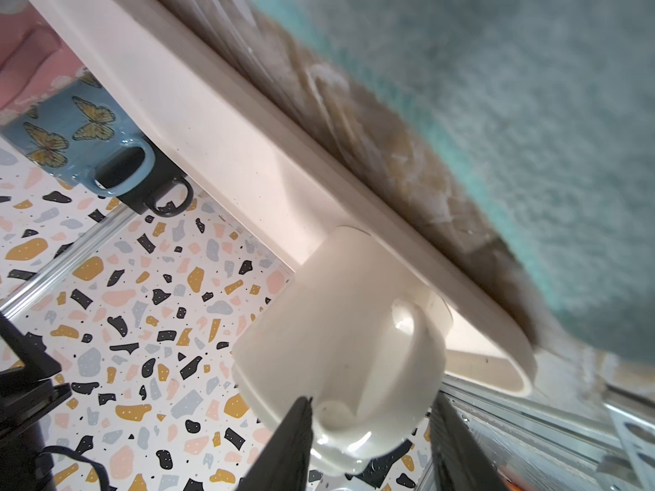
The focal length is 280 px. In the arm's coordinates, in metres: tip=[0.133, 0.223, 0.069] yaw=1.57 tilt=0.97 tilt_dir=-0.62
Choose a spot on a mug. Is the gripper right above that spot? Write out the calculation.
Mug: pixel (70, 133)
Where the gripper would land: (458, 278)
Offset right in the image ~ -0.416 m
Offset up in the image ~ -0.151 m (measured in the arm's xy plane; from this camera angle, the point appears above the landing spot)
Image right, in the arm's axes = (cos(yaw), sin(yaw)) = (cos(1.57), sin(1.57)) = (0.001, 1.000)
Image up, in the arm's axes = (-sin(yaw), cos(yaw)) = (-1.000, 0.001)
Move = offset right * image right + offset up * image up = -0.416 * (0.001, 1.000) + (-0.151) * (-1.000, 0.001) = (0.151, -0.416) m
Target = tip + move = (0.133, 0.223) + (0.151, -0.416) = (0.284, -0.193) m
Length of the move = sqrt(0.151**2 + (-0.416)**2) = 0.443 m
Lined up (within 0.02 m)? 0.443 >= 0.02, so no
